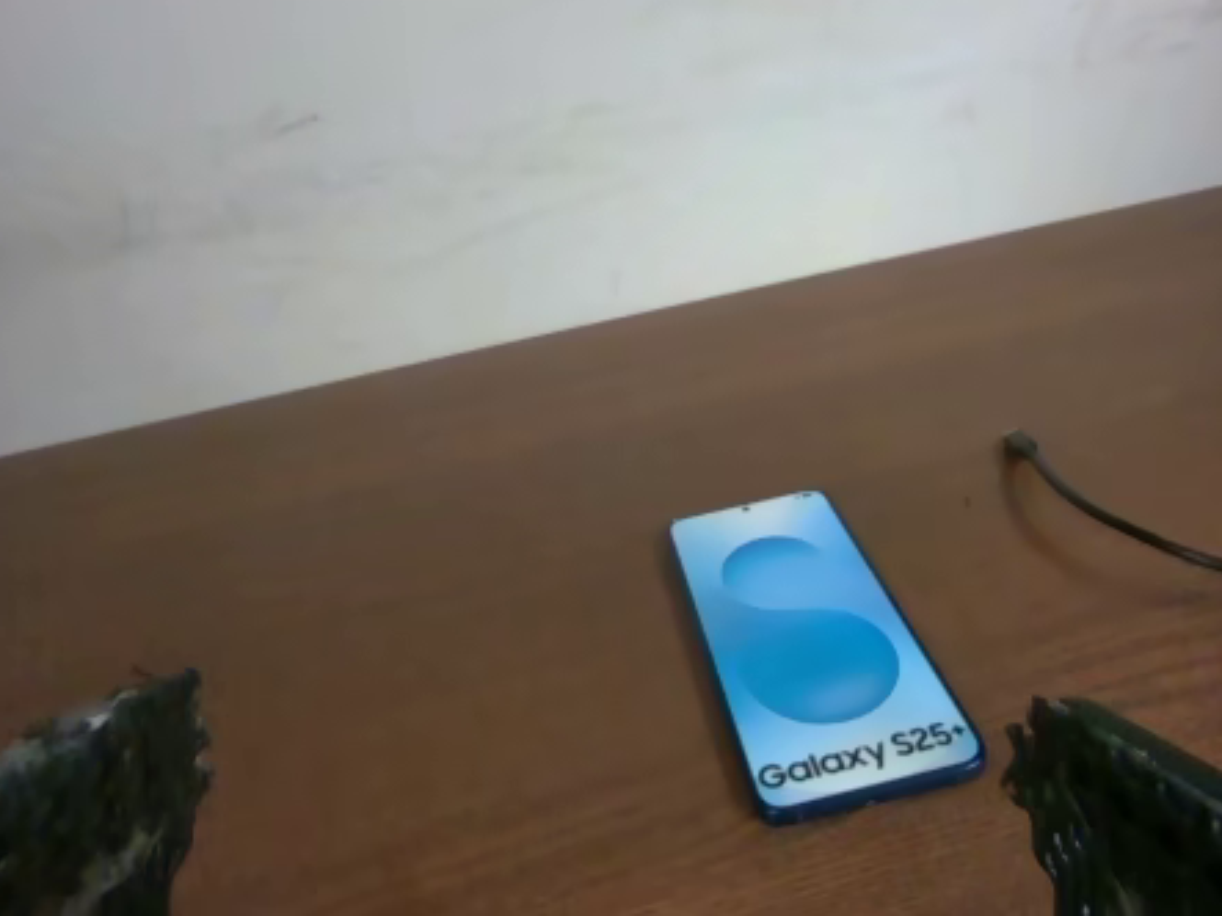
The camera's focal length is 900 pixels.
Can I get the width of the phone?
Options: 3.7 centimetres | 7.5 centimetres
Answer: 7.5 centimetres
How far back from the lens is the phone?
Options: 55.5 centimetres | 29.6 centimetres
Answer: 29.6 centimetres
